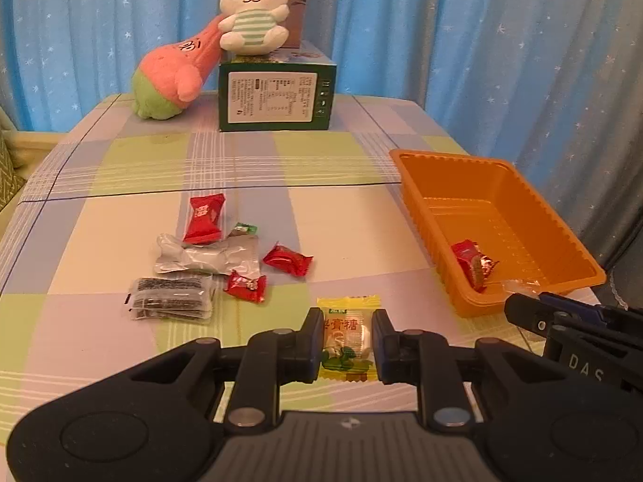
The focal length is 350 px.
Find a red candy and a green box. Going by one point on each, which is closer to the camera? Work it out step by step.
Red candy: at (284, 259), depth ~ 36.3 cm
Green box: at (287, 87), depth ~ 57.1 cm
Compare the depths: 36.3 < 57.1
Answer: red candy
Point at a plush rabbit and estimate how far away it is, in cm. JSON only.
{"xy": [255, 0], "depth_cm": 49.3}
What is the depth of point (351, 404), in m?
0.270
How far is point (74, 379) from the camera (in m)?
0.220
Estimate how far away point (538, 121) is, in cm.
97.4
